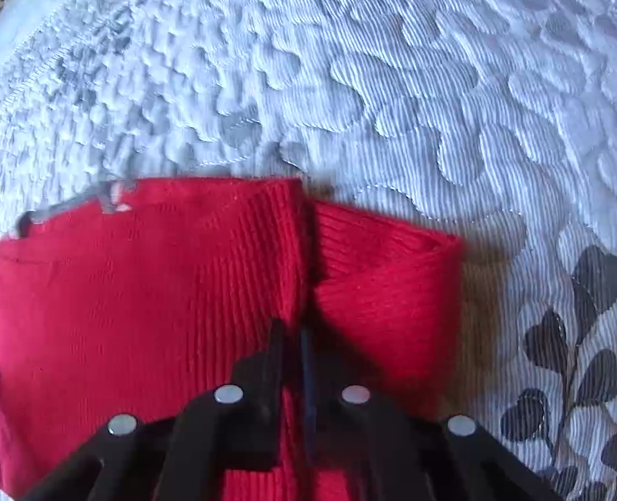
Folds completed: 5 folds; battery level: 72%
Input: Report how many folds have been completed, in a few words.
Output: 5 folds
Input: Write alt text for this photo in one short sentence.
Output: A black gripper reaches over folded red knit fabric on a pale quilted cover with dark leaf shapes.
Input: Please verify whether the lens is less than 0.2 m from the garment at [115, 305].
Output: yes
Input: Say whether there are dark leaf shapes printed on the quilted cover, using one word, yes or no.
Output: Yes
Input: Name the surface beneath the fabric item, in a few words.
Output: A quilted, patterned bedspread
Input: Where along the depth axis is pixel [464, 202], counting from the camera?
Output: Estimated at 0.108 m.
